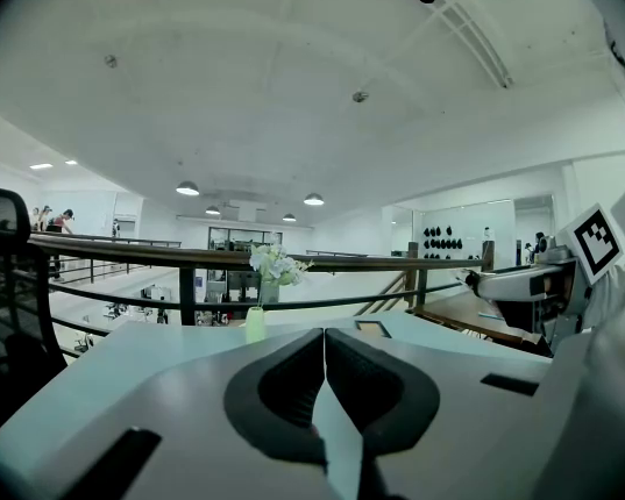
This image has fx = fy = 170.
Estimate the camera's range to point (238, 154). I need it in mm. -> Somewhere near 3409mm.
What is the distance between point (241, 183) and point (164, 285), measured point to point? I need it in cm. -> Estimated: 368.5cm.
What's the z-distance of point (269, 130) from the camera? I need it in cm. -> About 287.6cm from the camera.
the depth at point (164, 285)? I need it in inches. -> Around 165.3in.
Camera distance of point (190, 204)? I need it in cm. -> 478.7cm or so.
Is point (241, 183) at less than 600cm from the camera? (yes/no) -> Yes.
